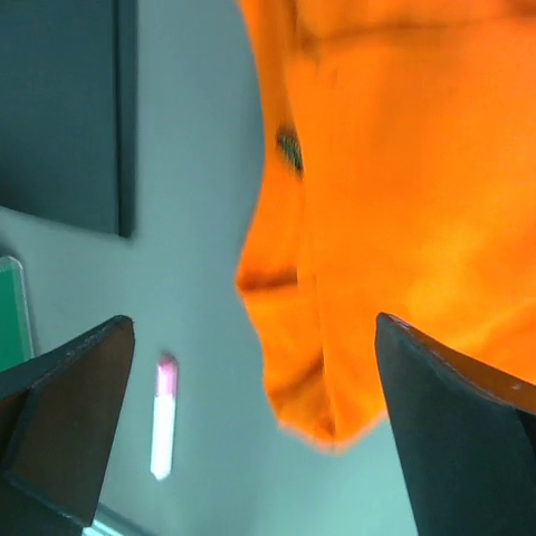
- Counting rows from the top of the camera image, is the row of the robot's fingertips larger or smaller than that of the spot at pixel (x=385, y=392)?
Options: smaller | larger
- smaller
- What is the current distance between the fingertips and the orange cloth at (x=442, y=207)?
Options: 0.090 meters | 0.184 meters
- 0.090 meters
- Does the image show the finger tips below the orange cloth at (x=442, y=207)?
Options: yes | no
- yes
